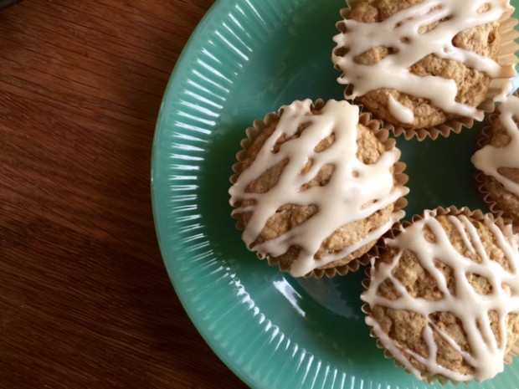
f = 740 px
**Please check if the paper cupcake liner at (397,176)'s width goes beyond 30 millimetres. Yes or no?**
yes

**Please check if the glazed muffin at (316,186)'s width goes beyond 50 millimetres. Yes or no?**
yes

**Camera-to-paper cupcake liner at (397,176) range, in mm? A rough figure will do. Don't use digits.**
two hundred ninety-six millimetres

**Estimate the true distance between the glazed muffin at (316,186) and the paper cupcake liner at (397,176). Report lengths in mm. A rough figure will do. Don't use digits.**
forty-one millimetres

